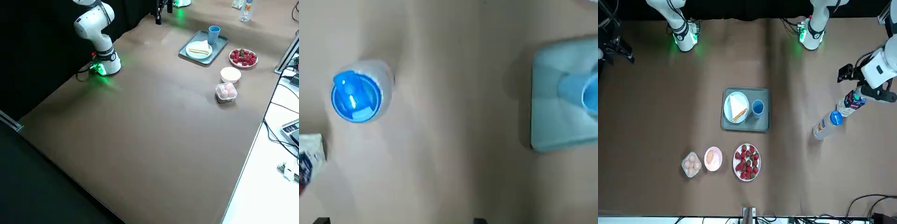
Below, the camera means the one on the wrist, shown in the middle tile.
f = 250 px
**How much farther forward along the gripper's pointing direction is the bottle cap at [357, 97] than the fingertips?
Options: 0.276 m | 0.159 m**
0.159 m

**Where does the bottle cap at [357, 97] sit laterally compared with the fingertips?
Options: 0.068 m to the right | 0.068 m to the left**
0.068 m to the left

